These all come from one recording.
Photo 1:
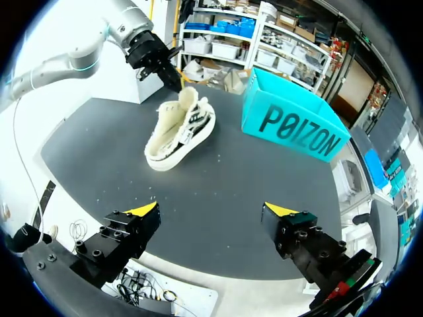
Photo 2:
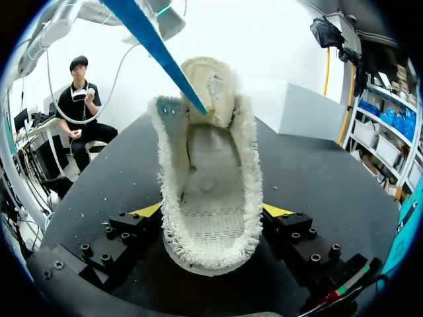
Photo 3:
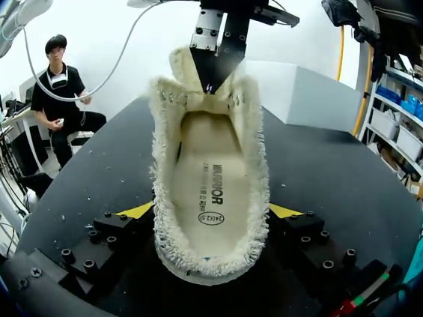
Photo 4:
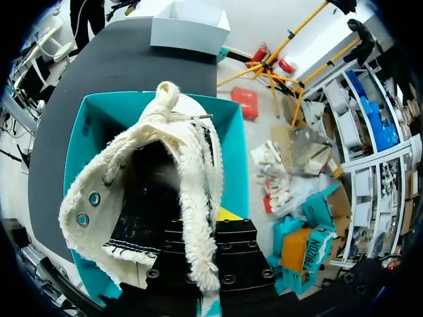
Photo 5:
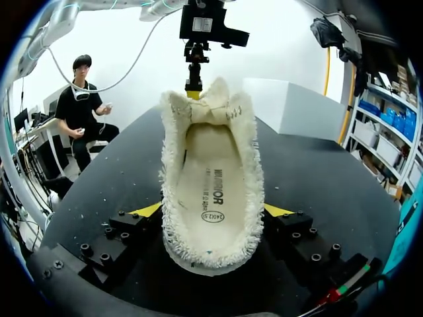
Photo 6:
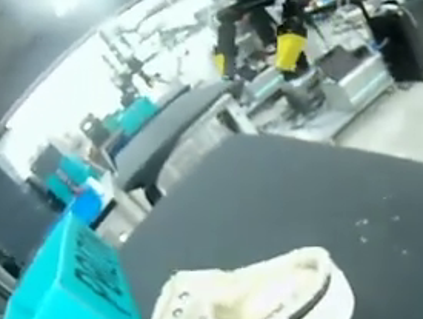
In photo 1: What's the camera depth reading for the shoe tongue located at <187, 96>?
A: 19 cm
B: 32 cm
B
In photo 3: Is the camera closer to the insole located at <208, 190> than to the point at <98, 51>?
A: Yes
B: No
A
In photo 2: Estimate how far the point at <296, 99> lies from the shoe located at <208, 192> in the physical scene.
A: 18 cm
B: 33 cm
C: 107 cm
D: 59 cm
B
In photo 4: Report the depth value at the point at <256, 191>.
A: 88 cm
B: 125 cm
B
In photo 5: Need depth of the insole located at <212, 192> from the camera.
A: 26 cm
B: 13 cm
B
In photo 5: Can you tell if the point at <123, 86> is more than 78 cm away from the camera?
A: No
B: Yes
B
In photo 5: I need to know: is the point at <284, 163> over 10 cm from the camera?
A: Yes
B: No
A
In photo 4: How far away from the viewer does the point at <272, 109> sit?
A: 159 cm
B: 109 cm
A
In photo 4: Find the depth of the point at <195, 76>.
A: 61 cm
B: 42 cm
B
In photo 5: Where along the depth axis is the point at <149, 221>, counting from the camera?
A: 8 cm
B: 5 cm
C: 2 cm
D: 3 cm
A
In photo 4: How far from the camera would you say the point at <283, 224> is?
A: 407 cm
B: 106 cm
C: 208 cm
B
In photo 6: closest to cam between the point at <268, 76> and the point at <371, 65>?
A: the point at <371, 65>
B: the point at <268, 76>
A
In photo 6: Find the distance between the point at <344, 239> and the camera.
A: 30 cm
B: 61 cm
A
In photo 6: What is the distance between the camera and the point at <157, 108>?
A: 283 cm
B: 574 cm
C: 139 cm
A
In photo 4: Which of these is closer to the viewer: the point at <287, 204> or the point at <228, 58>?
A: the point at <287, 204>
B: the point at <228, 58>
A
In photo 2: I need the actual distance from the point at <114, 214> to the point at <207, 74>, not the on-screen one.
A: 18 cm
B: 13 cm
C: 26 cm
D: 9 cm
A
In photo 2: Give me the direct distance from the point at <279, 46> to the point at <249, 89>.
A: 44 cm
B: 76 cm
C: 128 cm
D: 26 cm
C
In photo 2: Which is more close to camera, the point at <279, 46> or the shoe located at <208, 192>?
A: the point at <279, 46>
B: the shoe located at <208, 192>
B
